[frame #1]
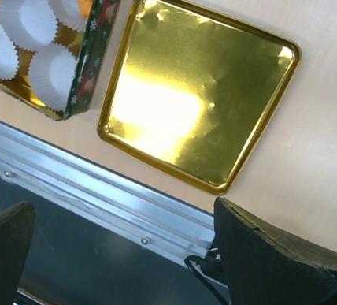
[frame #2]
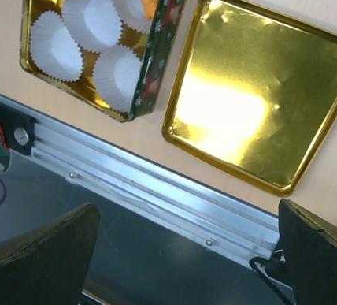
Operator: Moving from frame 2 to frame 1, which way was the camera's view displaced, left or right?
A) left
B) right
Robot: B
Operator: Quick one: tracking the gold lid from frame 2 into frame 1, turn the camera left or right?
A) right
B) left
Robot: B
